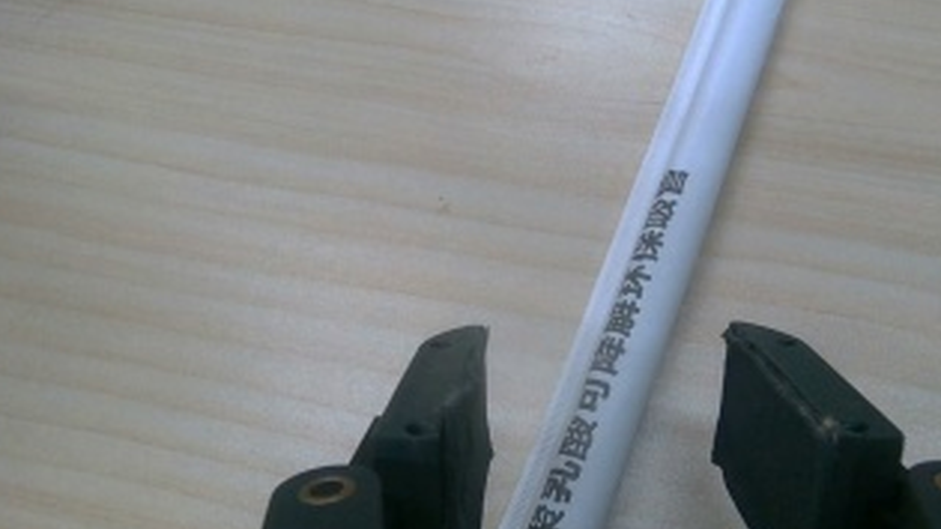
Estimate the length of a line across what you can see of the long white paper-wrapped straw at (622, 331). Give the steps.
True size ≈ 1.7 cm
Edges: (586, 317), (663, 347)
Size in pixels = √((663 − 586)² + (347 − 317)²) = 83 px
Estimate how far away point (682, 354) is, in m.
0.134
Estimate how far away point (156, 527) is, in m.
0.125
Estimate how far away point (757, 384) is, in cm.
8.5
